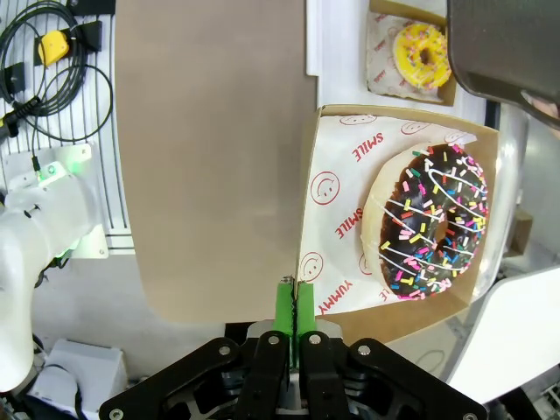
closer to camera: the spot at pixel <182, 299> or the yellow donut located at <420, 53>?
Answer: The yellow donut located at <420, 53>.
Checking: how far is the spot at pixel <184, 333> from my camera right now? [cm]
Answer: 165.1 cm.
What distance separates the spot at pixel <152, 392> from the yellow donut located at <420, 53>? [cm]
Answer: 45.1 cm.
